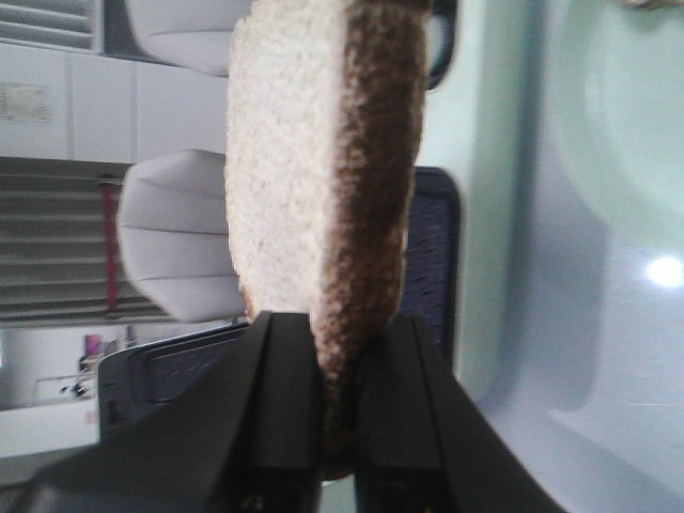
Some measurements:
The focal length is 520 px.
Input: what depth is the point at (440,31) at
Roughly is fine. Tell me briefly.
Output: Close to 302 mm.
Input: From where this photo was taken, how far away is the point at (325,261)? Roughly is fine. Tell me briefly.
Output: It's roughly 92 mm from the lens.
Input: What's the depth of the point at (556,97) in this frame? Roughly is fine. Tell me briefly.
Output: About 280 mm from the camera.
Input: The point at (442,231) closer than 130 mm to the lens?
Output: No
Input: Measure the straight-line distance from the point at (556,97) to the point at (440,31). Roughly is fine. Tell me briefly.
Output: About 75 mm, straight-line.
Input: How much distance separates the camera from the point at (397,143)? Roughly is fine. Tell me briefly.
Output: That's 86 mm.
